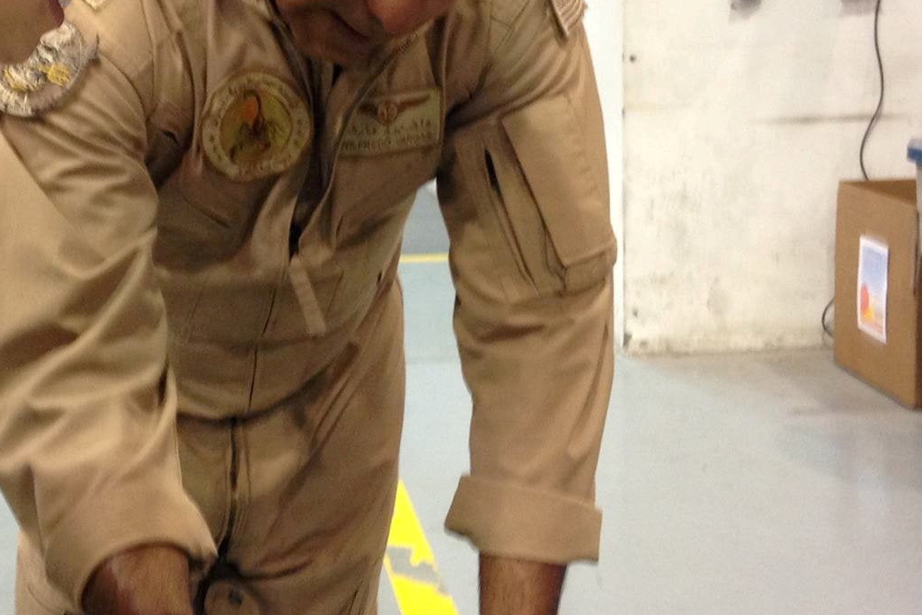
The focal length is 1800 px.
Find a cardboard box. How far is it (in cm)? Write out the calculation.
Position in the image: (882, 289)
Opposite edges: (870, 180), (896, 399)
Span in the image = √((896 − 870)² + (399 − 180)²) = 221 px
Physical span ≈ 51.4 cm
Distance from the camera = focal length × physical span ÷ span in the image = 1800 × 51.4 ÷ 221 = 418.6 cm
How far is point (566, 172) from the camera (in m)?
2.281
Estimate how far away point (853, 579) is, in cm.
333.7
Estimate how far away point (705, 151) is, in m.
4.520
